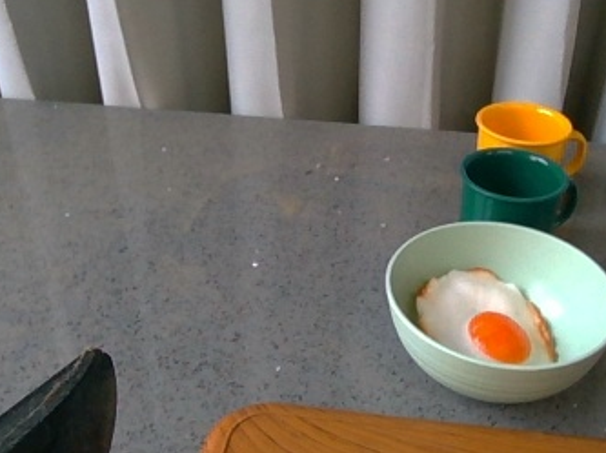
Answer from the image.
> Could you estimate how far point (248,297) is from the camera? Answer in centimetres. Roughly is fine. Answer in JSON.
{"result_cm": 48}
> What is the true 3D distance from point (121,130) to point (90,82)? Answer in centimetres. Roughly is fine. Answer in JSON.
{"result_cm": 11}
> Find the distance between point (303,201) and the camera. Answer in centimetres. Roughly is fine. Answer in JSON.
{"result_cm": 58}
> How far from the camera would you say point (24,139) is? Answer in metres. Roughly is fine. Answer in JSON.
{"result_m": 0.68}
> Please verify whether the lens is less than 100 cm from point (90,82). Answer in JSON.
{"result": true}
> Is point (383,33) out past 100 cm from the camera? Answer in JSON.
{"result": false}
